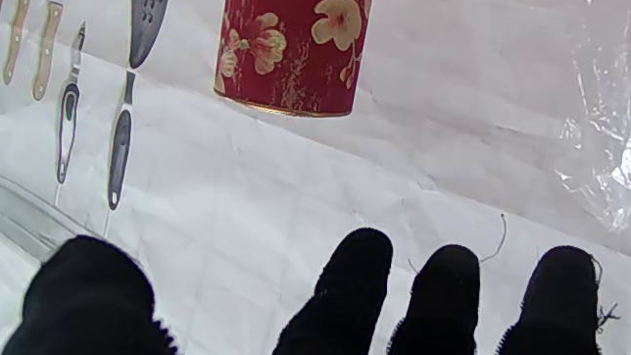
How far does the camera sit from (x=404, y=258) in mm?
554

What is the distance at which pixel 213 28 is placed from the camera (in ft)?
2.110

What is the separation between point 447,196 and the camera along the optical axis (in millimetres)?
526

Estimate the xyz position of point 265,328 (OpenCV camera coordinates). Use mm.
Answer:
(-55, 173, 647)

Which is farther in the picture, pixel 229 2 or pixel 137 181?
pixel 137 181

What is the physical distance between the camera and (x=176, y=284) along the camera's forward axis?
2.360ft

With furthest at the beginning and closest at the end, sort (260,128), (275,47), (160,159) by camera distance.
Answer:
(160,159) > (260,128) > (275,47)

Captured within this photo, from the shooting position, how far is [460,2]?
506 millimetres

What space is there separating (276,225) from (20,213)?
1.628 feet

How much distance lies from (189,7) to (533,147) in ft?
1.431

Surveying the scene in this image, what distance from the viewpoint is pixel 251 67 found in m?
0.346

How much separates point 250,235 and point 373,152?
0.607 feet

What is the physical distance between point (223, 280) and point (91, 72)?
349mm

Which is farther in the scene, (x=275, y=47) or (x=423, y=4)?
(x=423, y=4)

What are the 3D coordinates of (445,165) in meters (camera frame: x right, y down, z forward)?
(0.131, -0.012, 0.525)

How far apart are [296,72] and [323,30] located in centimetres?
3.2

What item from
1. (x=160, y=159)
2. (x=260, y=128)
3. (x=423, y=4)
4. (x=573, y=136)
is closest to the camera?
(x=573, y=136)

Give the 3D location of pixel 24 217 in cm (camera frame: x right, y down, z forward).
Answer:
(-44.0, 5.8, 89.6)

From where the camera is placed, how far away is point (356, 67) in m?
0.374

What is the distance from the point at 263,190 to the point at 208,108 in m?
0.123

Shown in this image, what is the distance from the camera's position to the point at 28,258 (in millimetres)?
896

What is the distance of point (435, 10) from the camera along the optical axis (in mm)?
519
